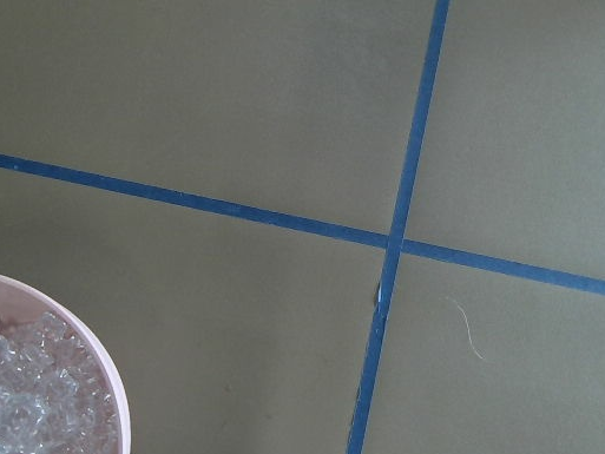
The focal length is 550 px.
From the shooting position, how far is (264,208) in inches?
15.84

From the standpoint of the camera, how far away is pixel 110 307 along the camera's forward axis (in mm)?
389

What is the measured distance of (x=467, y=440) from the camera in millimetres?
379

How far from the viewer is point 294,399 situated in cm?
38.1

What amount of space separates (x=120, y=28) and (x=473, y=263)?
32.1 centimetres

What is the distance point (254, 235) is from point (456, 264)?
14.8cm

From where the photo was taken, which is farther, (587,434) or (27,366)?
(587,434)

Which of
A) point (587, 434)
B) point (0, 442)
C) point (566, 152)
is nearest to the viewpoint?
point (0, 442)

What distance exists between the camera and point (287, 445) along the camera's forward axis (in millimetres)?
376

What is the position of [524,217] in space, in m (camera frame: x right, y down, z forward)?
(0.161, -0.007, 0.405)

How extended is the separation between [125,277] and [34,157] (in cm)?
11.6

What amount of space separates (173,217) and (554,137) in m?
0.289

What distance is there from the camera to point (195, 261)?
0.395 m

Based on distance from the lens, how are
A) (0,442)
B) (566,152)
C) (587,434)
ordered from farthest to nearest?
(566,152)
(587,434)
(0,442)

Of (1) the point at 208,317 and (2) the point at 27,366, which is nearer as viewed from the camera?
(2) the point at 27,366

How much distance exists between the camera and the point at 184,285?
0.392 m

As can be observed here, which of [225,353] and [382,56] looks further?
[382,56]

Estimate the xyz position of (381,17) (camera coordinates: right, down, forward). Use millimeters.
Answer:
(61, -161, 428)

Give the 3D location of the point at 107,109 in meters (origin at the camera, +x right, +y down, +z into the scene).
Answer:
(-0.148, -0.090, 0.412)

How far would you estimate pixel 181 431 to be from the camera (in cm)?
37.6

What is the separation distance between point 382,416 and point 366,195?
158mm

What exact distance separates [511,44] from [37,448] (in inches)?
17.17

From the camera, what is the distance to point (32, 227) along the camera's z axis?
0.397m
